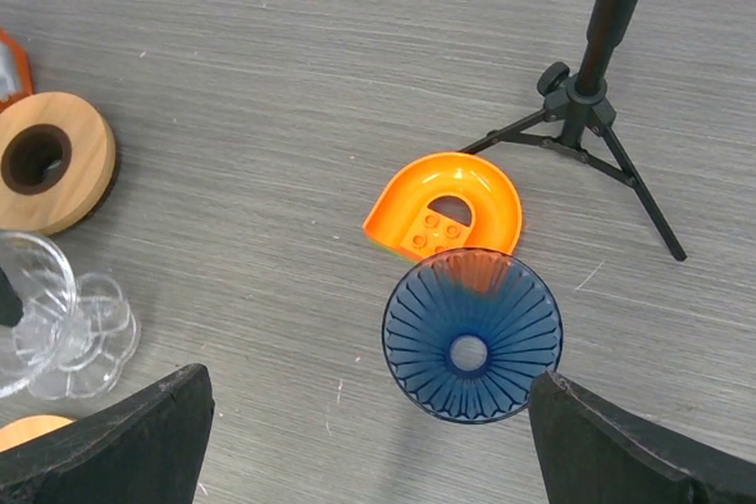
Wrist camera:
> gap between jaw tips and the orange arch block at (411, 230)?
23.1cm
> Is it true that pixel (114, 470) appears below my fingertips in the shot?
yes
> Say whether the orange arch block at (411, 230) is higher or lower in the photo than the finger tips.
higher
